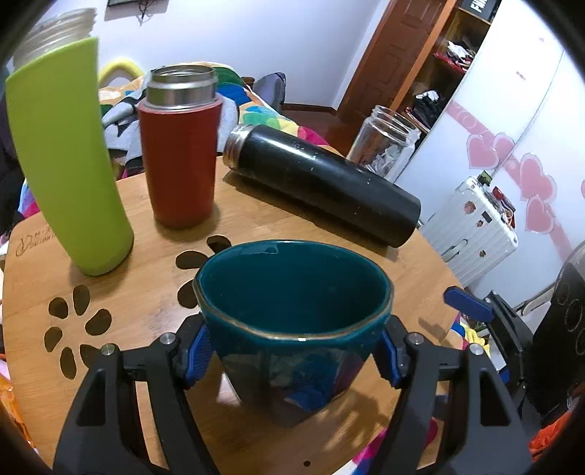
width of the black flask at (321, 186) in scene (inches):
2
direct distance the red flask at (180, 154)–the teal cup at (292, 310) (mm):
122
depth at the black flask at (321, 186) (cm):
21
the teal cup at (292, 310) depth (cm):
12
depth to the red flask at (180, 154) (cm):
13
